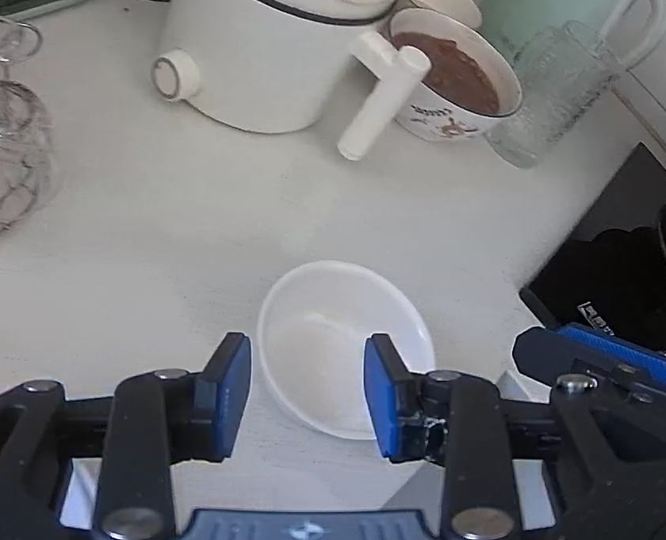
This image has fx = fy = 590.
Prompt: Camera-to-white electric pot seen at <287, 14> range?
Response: 37.1 cm

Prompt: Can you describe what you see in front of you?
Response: My gripper's two blue-padded jaws are near an empty white bowl on a pale surface, with a white pot with a handle, a bowl of reddish-brown contents and some glassware behind it.

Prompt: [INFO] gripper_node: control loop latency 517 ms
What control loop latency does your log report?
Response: 517 ms.

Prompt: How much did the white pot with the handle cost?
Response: I can't tell from the image.

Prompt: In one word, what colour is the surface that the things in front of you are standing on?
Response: White.

